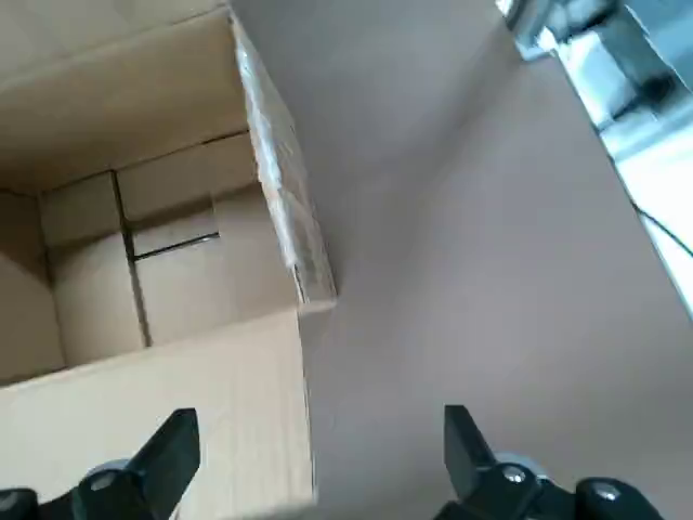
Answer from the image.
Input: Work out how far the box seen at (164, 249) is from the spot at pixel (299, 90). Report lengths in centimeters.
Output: ~25.0 centimeters
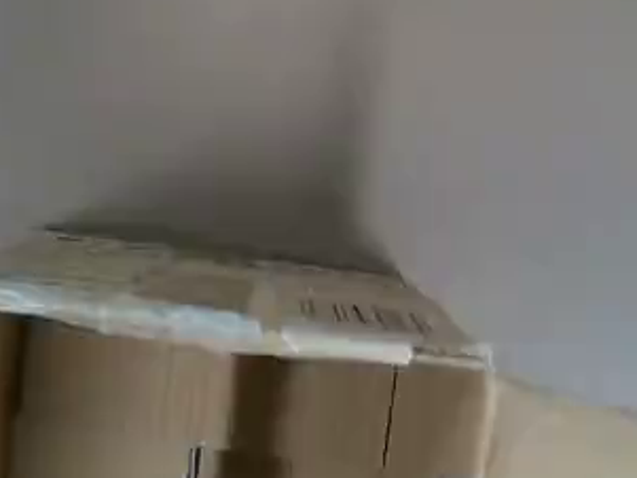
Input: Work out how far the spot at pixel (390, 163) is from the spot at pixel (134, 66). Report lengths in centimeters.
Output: ~16.3 centimeters
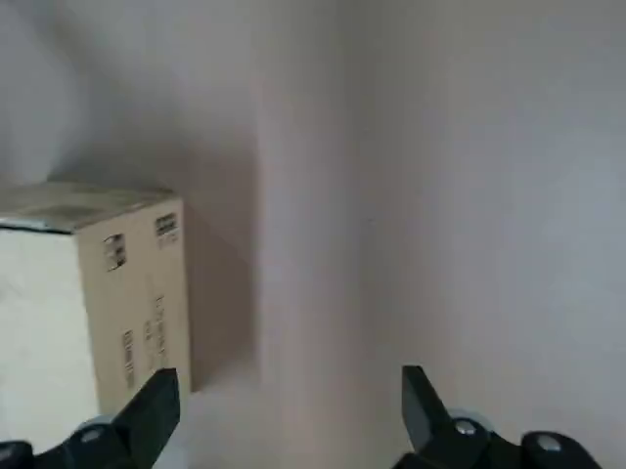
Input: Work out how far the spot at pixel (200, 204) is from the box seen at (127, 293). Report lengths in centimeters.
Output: ~16.0 centimeters
